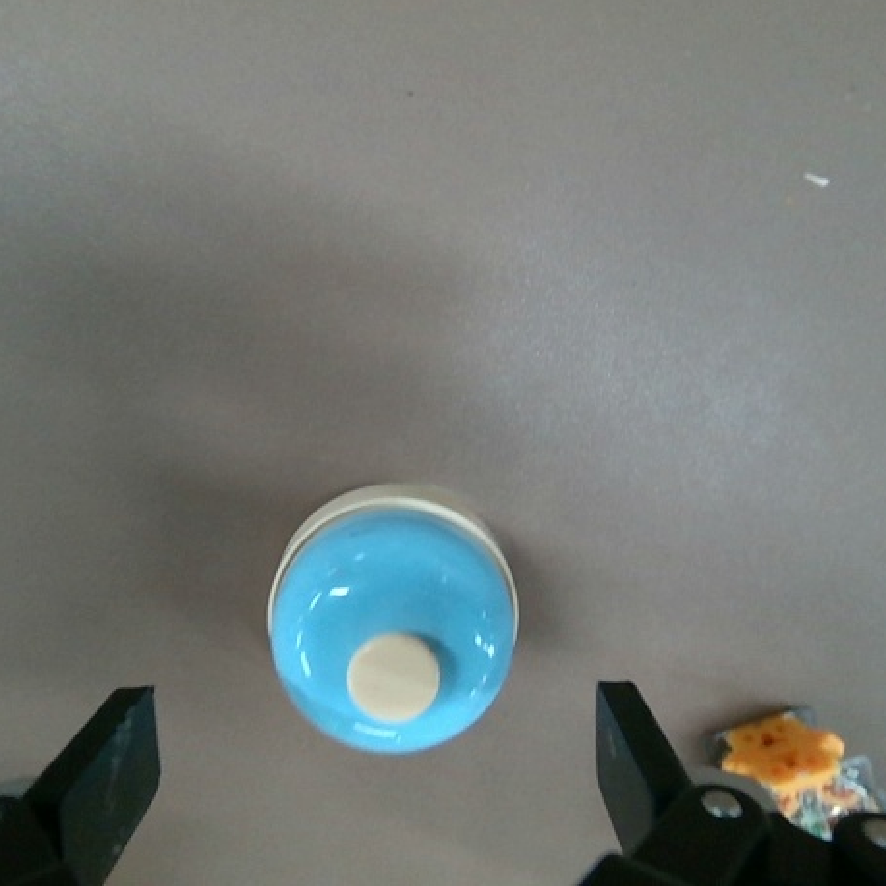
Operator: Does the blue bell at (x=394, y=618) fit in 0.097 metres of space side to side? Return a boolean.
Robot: True
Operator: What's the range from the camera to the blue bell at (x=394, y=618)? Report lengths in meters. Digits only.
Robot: 0.16
